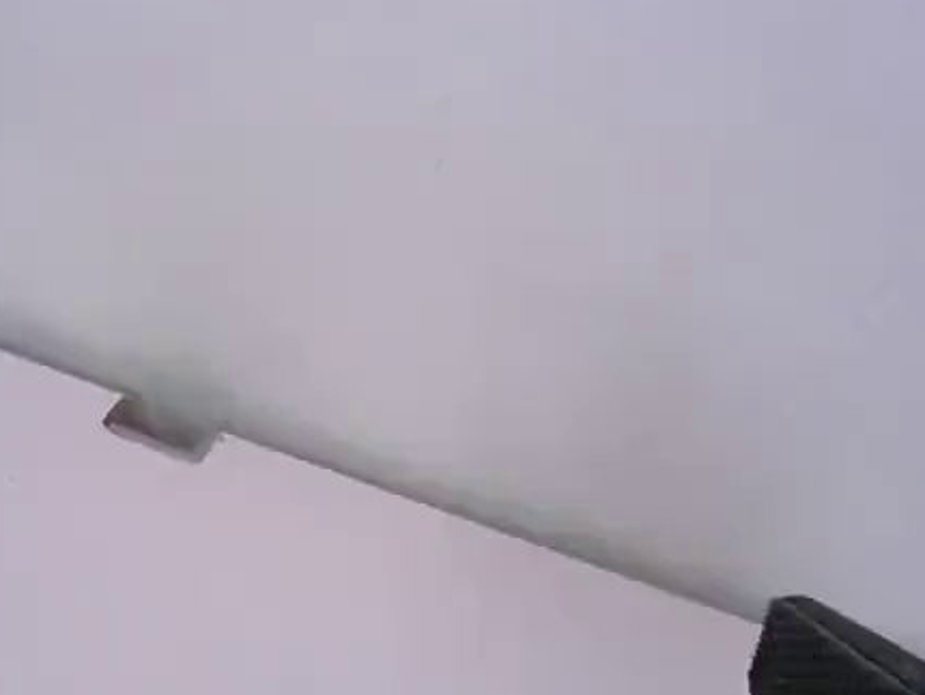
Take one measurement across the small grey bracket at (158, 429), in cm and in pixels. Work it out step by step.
True span ≈ 6.7 cm
Edge pixels: (110, 409), (209, 451)
Span in the image = √((209 − 110)² + (451 − 409)²) = 108 px
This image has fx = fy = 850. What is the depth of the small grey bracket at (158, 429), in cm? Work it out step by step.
Distance = focal length × true span ÷ span in the image = 850 × 6.7 ÷ 108 = 52.7 cm
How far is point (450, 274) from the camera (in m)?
0.430
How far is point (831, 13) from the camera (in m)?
0.313
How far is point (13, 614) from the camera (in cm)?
39.8
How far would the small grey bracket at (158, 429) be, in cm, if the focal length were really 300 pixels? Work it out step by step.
Distance = focal length × true span ÷ span in the image = 300 × 6.7 ÷ 108 = 18.6 cm
